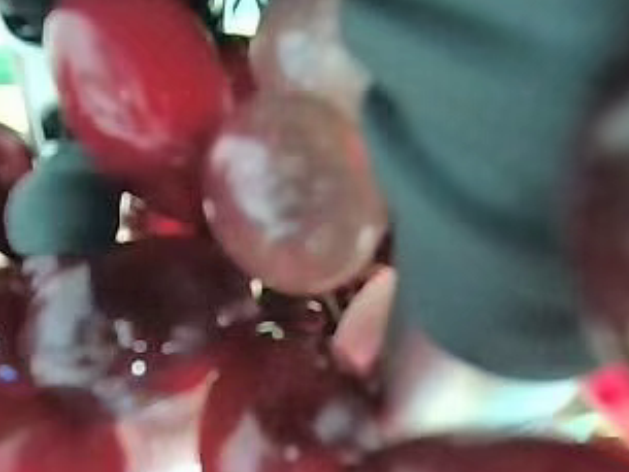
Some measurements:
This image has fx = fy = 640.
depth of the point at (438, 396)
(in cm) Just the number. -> 8.3
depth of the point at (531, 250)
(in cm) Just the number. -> 7.0
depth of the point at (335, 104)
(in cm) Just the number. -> 9.2
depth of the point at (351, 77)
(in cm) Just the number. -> 9.2
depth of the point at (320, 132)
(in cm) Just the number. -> 9.0
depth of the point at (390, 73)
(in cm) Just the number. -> 7.2
